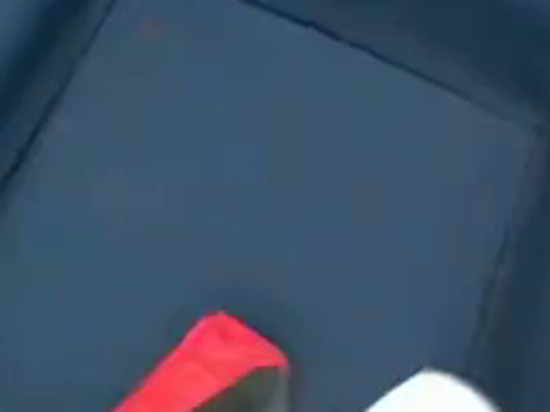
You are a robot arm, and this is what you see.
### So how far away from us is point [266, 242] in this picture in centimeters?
34.9 cm

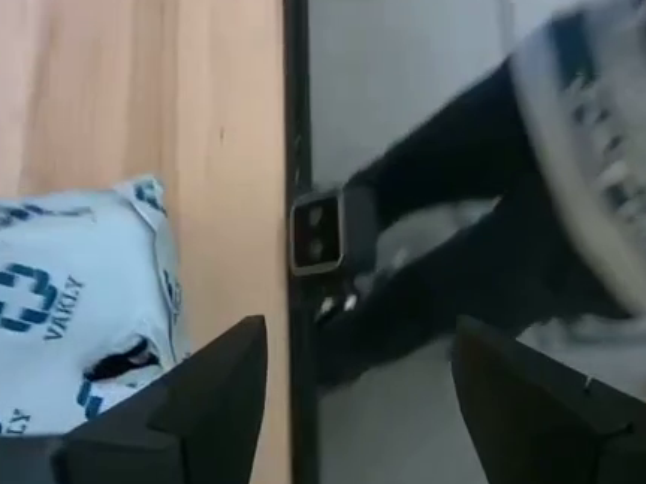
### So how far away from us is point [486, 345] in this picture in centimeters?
8.8 cm

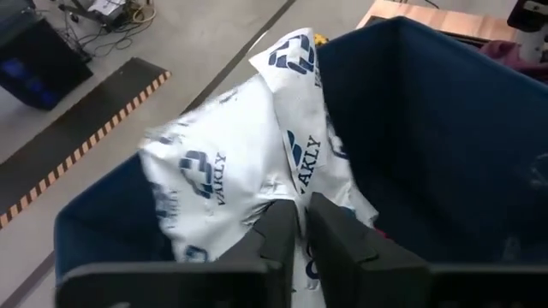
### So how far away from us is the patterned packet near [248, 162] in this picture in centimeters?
10.5 cm

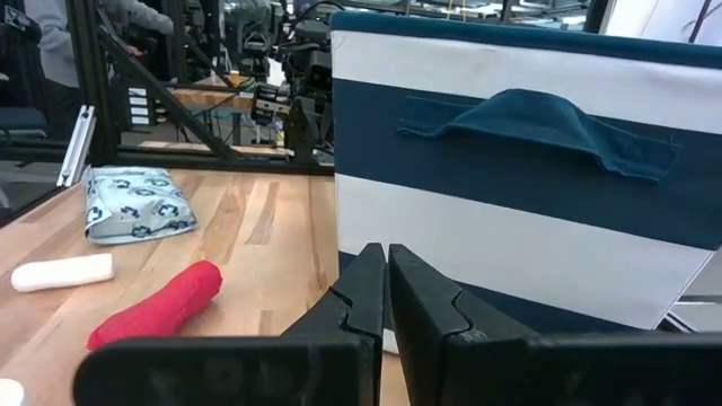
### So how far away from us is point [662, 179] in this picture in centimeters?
20.4 cm

